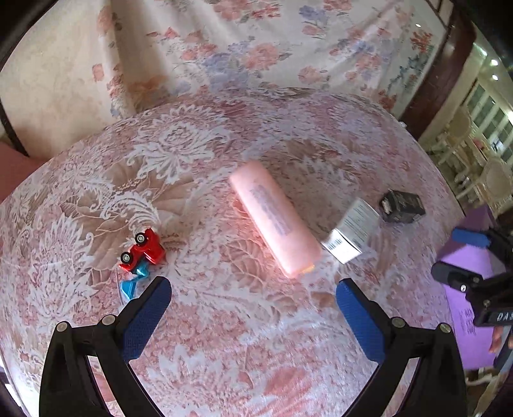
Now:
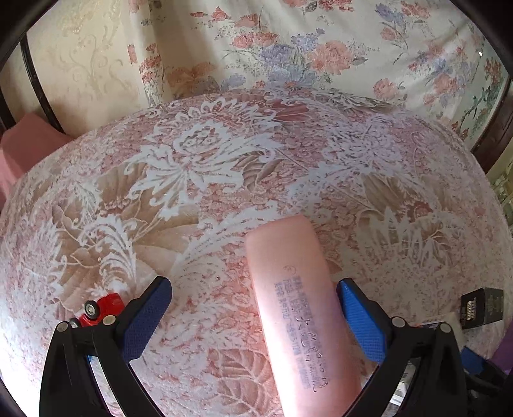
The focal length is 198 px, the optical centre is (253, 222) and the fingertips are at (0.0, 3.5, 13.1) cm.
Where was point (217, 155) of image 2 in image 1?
[193, 143]
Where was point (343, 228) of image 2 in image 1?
[278, 169]
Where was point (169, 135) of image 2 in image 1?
[153, 135]
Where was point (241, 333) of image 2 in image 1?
[235, 231]
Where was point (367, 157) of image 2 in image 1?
[289, 130]
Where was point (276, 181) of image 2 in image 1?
[233, 151]
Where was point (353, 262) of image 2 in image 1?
[288, 184]
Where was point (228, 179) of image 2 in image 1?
[205, 155]
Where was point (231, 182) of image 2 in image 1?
[207, 156]
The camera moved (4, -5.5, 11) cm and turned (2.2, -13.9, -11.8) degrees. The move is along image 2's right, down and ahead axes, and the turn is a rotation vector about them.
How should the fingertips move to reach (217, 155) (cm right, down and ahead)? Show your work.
Match in image 1: (193, 143)
Lens distortion: too large to triangulate
Depth: about 19.4 cm
Right of the camera: about -3.7 cm
Down from the camera: about -7.0 cm
From the fingertips = (right, down, depth) - fingertips = (-3.7, -7.0, 19.4) - (0.0, 3.5, 13.1) = (-3.7, -10.5, 6.3) cm
Between the fingers? no
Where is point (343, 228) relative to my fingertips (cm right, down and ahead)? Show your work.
Match in image 1: (278, 169)
Lens distortion: small
Corrected for the turn = (278, 169) rotated by (-2.2, 13.9, 11.8) degrees = (339, 185)
Shift in y = 185 - 228 = -43 px
Pixels from centre = 185 - 222 = -37 px
Depth = (focal length * move down - pixels from centre * move ahead) / shift = (198 * (-5.5) - (-37) * 11) / (-43) = (-1089 - (-407)) / (-43) = -682 / (-43) = 15.9 cm
Right of the camera: about 7.8 cm
Down from the camera: about 0.5 cm
From the fingertips = (right, down, depth) - fingertips = (7.8, 0.5, 15.9) - (0.0, 3.5, 13.1) = (7.8, -3.0, 2.8) cm
Between the fingers? no
